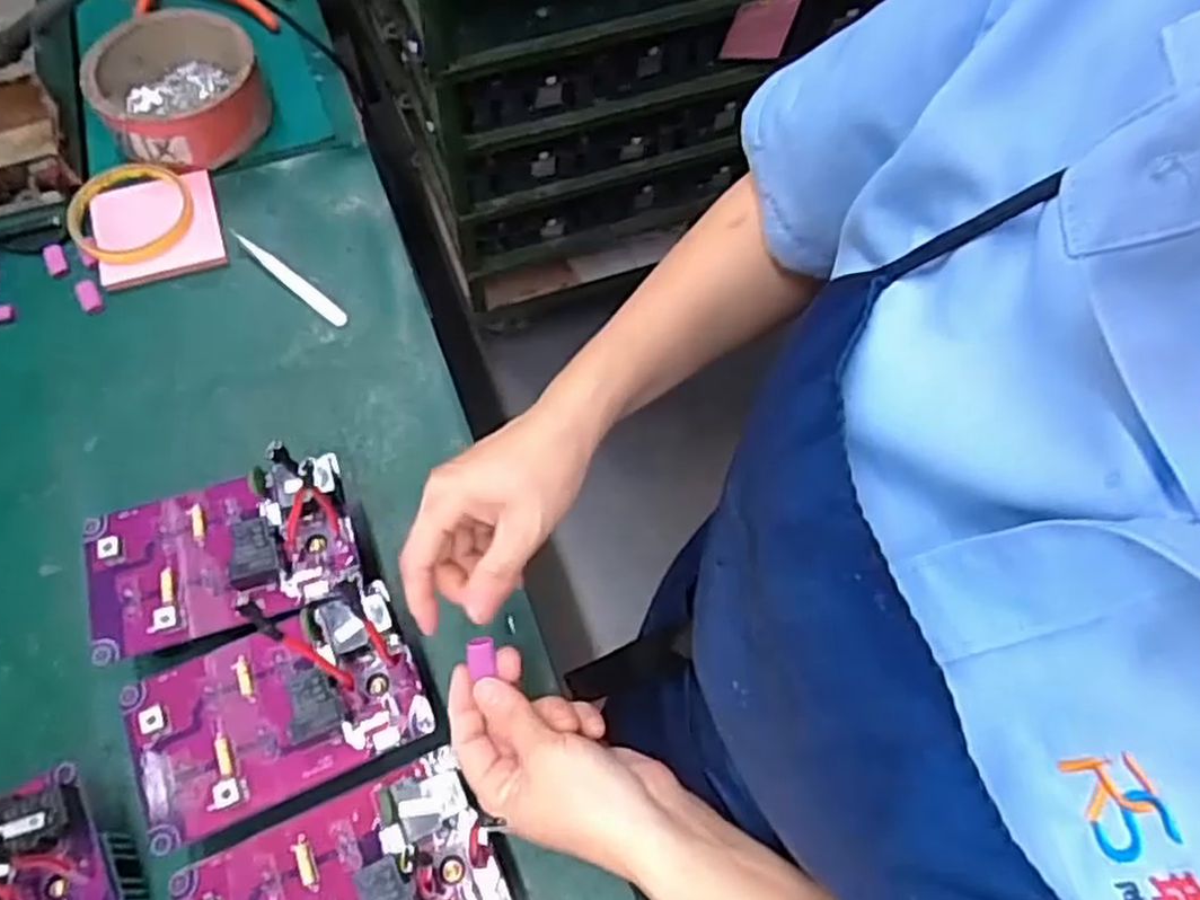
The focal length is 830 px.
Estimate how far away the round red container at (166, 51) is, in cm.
63.5
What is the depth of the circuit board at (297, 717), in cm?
41.0
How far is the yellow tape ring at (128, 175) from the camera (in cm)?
61.0
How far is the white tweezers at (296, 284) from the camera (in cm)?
59.2
